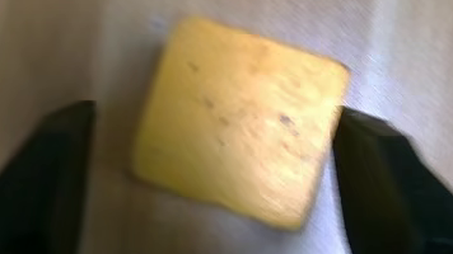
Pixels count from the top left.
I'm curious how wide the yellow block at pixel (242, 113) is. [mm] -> 34
